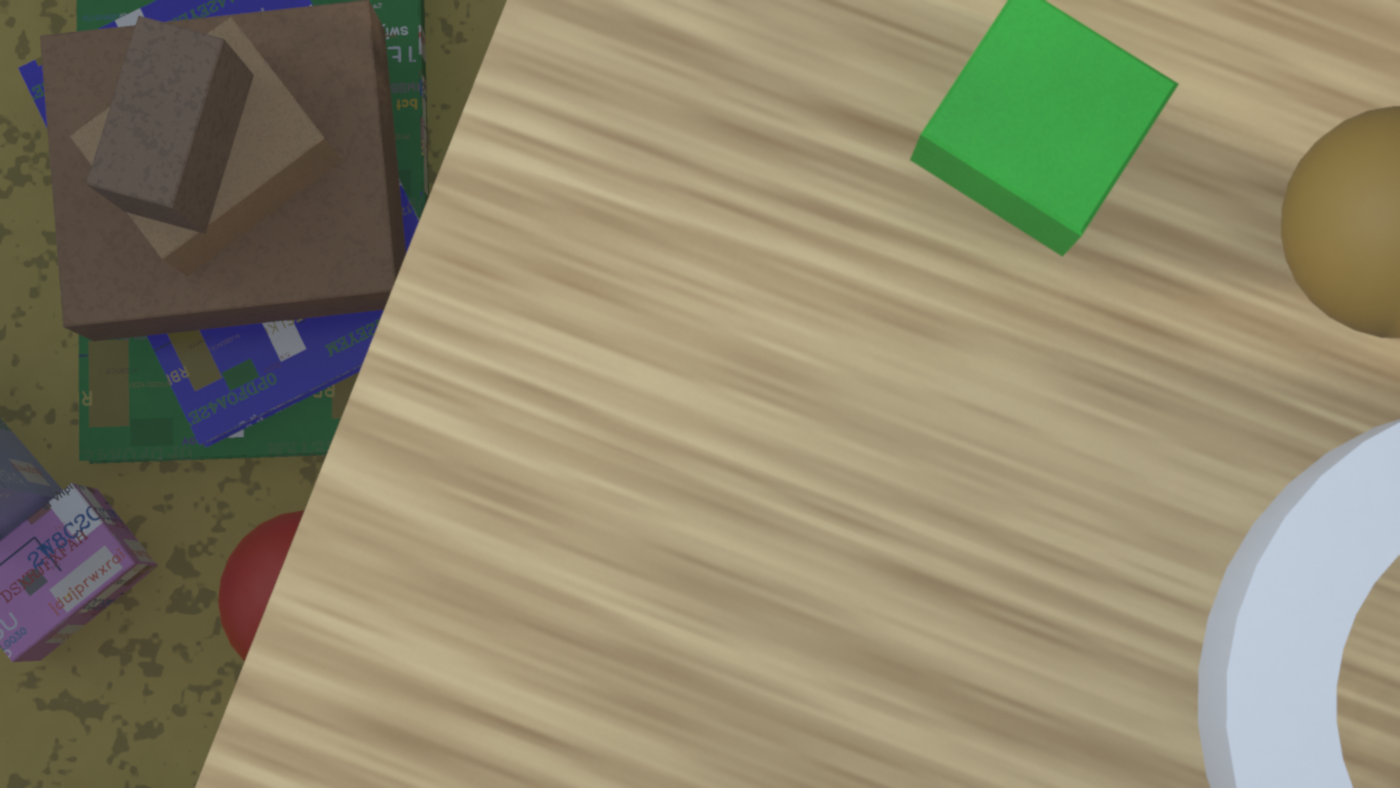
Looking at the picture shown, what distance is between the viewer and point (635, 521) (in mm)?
430

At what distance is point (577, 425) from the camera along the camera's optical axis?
1.418 feet

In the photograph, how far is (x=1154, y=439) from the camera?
1.415ft

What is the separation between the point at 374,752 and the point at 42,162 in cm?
69.9

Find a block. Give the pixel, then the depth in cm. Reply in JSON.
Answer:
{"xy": [1042, 121], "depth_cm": 41.3}

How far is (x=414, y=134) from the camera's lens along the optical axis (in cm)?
103.8

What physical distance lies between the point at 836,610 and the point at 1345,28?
0.151m

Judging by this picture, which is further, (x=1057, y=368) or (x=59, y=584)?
(x=59, y=584)

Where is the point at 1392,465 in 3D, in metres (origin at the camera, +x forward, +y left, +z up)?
(0.406, -0.125, -0.013)

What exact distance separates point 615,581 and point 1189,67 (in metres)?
0.150

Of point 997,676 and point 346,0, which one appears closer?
point 997,676

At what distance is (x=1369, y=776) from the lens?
1.392 feet

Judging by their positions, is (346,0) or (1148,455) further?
(346,0)

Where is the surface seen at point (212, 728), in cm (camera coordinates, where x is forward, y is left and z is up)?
(102.7, 22.3, -15.3)

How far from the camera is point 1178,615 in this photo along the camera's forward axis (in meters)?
0.428

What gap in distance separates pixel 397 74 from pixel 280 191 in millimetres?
117

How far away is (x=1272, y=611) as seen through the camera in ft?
1.325

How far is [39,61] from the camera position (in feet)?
3.369
